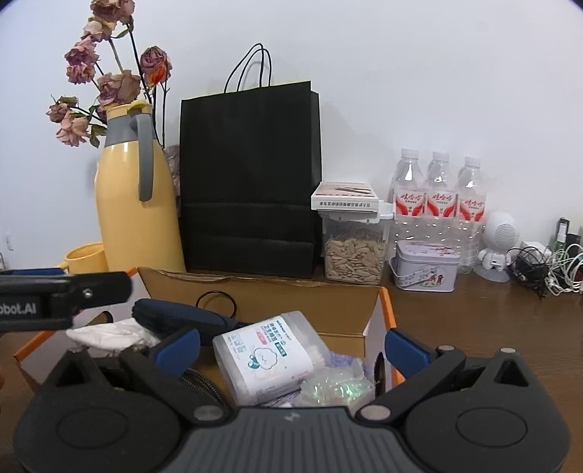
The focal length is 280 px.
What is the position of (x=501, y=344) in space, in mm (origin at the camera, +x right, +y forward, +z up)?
(271, 272, -132)

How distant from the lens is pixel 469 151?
0.461m

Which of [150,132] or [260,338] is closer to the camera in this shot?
[260,338]

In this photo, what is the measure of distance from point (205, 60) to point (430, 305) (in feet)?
2.134

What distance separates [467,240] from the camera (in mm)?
460

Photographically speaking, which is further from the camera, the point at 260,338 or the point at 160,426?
the point at 260,338

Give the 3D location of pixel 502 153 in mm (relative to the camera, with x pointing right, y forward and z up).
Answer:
(423, 442, 180)

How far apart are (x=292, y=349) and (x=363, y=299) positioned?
0.388 ft

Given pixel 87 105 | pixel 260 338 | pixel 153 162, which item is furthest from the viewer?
pixel 87 105

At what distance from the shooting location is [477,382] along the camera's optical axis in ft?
0.186

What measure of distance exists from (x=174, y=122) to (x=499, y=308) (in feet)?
2.432

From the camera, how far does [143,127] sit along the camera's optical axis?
0.327m

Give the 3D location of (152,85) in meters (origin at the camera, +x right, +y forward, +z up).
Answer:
(-0.201, 0.336, 0.224)

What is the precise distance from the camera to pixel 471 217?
44.4cm

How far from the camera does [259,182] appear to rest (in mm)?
464

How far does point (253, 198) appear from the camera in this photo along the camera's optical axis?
18.69 inches

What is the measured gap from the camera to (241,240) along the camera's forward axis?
49.6 cm

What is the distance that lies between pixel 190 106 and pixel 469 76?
540mm

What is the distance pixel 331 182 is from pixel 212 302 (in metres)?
0.307

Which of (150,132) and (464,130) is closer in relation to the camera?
(150,132)

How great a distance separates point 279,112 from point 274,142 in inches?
2.02

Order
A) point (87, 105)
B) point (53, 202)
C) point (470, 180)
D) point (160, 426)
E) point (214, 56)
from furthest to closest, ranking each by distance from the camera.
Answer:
1. point (53, 202)
2. point (87, 105)
3. point (214, 56)
4. point (470, 180)
5. point (160, 426)

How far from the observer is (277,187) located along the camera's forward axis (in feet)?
1.500
